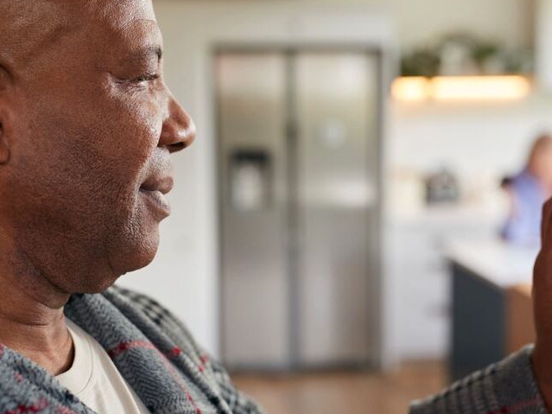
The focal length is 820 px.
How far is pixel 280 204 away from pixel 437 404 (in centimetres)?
332

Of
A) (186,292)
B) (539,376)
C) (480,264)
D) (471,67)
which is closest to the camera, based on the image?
(539,376)

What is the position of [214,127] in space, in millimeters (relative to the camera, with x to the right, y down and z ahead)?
(-315, -411, 4242)

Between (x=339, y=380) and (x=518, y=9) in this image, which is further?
(x=518, y=9)

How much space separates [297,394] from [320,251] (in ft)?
2.45

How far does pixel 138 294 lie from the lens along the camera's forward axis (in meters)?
1.12

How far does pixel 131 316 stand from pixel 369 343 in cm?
351

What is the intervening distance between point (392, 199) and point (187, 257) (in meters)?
1.62

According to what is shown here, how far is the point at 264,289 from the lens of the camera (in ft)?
14.3

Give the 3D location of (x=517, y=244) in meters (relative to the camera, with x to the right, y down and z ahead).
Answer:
(0.93, 0.14, 3.12)

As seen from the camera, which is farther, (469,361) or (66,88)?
(469,361)

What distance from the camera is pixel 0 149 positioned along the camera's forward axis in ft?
2.47

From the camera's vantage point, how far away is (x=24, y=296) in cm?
81

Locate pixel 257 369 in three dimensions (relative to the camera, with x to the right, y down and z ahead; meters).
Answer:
(-0.09, 0.87, 4.42)

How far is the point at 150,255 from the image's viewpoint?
0.85 meters

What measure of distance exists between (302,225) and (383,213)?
432 mm

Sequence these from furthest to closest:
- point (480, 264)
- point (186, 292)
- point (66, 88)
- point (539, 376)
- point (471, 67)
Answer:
point (471, 67) → point (186, 292) → point (480, 264) → point (539, 376) → point (66, 88)

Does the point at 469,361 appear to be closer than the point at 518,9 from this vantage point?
Yes

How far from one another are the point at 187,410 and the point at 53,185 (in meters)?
0.30

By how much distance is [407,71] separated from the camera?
4.93 metres

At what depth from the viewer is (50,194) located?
77cm

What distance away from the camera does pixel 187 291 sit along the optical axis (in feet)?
13.6

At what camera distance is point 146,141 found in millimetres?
807
